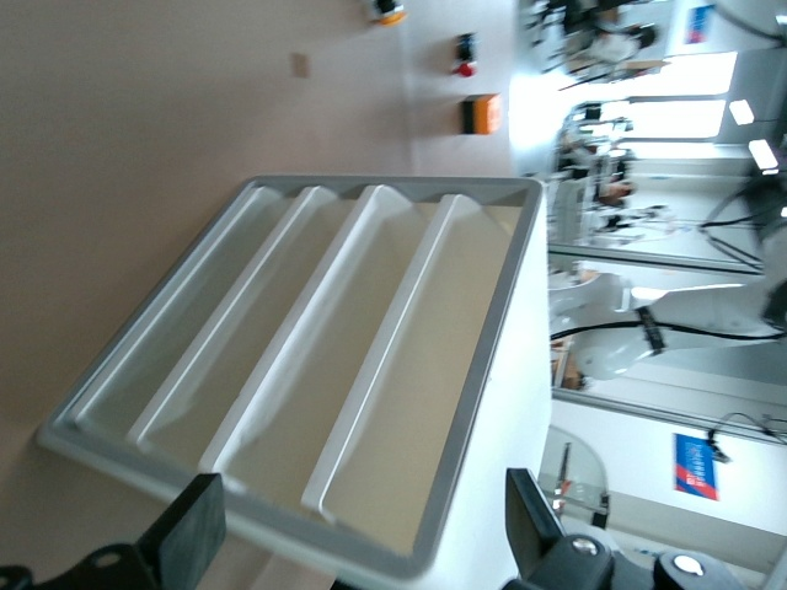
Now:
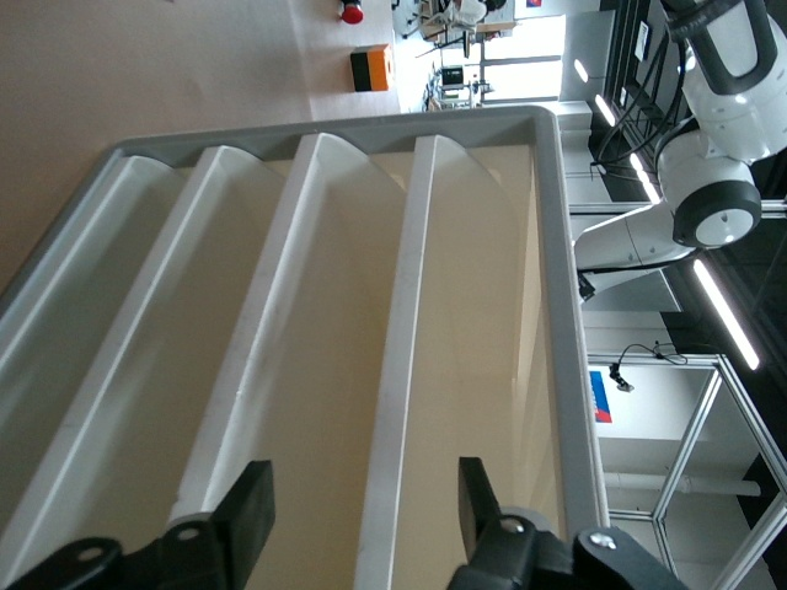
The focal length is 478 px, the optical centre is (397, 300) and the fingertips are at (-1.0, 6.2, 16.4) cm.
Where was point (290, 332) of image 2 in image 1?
[330, 318]
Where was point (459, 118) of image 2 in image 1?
[477, 183]
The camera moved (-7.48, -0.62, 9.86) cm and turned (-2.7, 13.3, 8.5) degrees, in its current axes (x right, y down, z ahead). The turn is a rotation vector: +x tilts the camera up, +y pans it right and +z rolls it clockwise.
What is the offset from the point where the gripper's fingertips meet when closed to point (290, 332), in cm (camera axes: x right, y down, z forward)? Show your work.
Same point in image 1: (330, 318)
Lens distortion: small
Corrected for the turn = (330, 318) rotated by (2.7, -13.3, -8.5) degrees = (213, 315)
Disparity in x = 213 - 290 = -77 px
Pixels from centre = 213 - 397 = -184 px
Depth = (focal length * move right - pixels from centre * move ahead) / disparity = (478 * (-7.48) - (-184) * 9.86) / (-77) = (-3575.44 - (-1814.24)) / (-77) = -1761.2 / (-77) = 22.9 cm
Right of the camera = (x - centre x) * depth / focal length = (290 - 397) * 22.9 / 478 = -5.1 cm
Down from the camera = (y - centre y) * depth / focal length = (332 - 300) * 22.9 / 478 = 1.5 cm
Offset = (right, down, depth) - fingertips = (-5.1, 1.5, 22.9) - (-1.0, 6.2, 16.4) = (-4.1, -4.7, 6.5) cm
Between the fingers? no
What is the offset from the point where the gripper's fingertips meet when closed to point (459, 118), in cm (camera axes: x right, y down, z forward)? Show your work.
Same point in image 1: (477, 183)
Lens distortion: small
Corrected for the turn = (477, 183) rotated by (2.7, -13.3, -8.5) degrees = (346, 157)
Disparity in x = 346 - 459 = -113 px
Pixels from centre = 346 - 397 = -51 px
Depth = (focal length * move right - pixels from centre * move ahead) / disparity = (478 * (-7.48) - (-51) * 9.86) / (-113) = (-3575.44 - (-502.86)) / (-113) = -3072.58 / (-113) = 27.2 cm
Right of the camera = (x - centre x) * depth / focal length = (459 - 397) * 27.2 / 478 = 3.5 cm
Down from the camera = (y - centre y) * depth / focal length = (118 - 300) * 27.2 / 478 = -10.4 cm
Offset = (right, down, depth) - fingertips = (3.5, -10.4, 27.2) - (-1.0, 6.2, 16.4) = (4.5, -16.6, 10.8) cm
Between the fingers? no
